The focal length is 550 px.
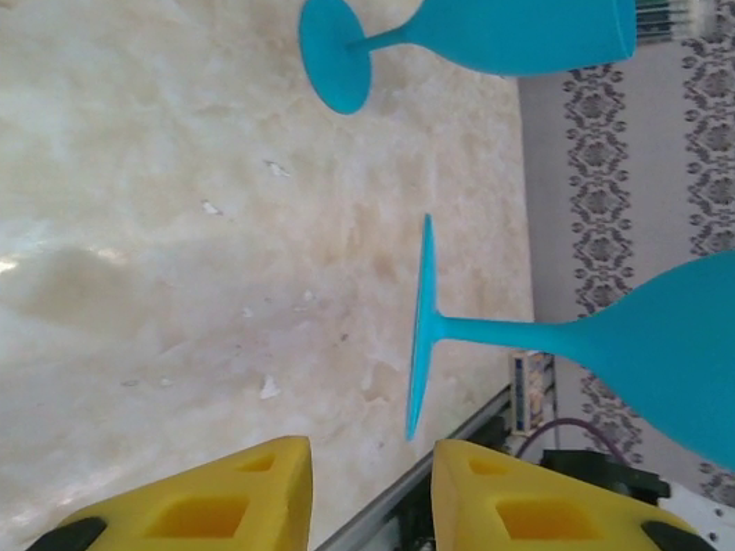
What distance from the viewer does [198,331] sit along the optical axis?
0.247m

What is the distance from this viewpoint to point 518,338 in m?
0.180

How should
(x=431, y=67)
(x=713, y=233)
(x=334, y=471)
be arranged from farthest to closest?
(x=713, y=233) → (x=431, y=67) → (x=334, y=471)

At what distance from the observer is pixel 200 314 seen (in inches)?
9.77

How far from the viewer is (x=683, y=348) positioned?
154 mm

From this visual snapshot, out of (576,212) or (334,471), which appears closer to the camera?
(334,471)

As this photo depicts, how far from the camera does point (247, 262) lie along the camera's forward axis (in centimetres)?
27.3

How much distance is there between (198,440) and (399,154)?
0.248 metres

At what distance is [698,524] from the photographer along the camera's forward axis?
14.67 inches

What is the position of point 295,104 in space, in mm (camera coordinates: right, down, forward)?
(-41, -97, 307)

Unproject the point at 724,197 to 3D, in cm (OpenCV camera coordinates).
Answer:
(40.2, -8.8, 60.4)

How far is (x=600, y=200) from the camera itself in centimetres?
67.6

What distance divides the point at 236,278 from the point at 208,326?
1.09 inches

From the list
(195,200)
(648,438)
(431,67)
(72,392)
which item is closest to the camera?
(72,392)

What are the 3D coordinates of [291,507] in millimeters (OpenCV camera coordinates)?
(-10, 31, 74)

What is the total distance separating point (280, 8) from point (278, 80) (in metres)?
0.041

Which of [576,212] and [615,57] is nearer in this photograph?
[615,57]

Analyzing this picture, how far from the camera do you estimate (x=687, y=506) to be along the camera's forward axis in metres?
0.380

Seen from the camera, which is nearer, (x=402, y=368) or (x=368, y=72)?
(x=368, y=72)

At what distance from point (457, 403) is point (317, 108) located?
28.4 centimetres

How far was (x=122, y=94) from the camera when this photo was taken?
0.218 metres

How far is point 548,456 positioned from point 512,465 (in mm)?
375

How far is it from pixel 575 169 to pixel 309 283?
0.499 metres
